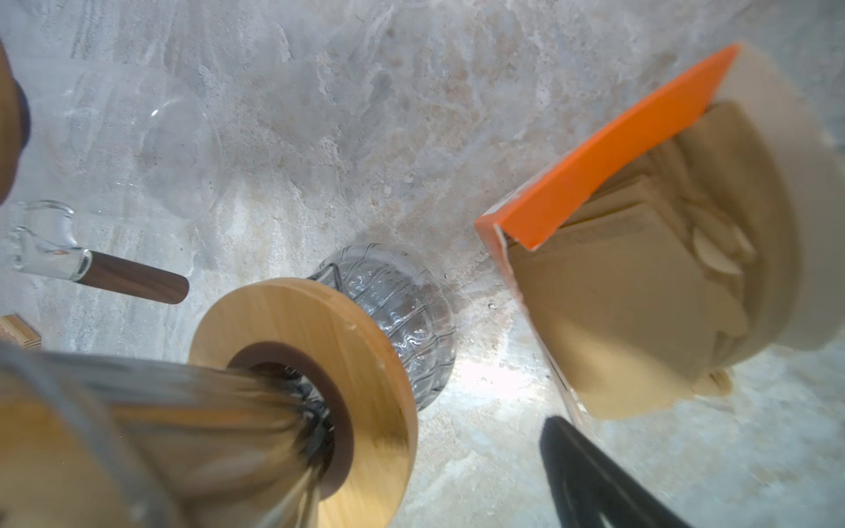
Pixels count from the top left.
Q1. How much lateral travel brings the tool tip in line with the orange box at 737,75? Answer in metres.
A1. 0.067 metres right, more or less.

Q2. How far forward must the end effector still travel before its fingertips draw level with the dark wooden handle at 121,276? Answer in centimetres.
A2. Close to 11.1 centimetres.

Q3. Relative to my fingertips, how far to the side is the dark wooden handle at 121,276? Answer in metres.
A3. Maybe 0.181 metres left.

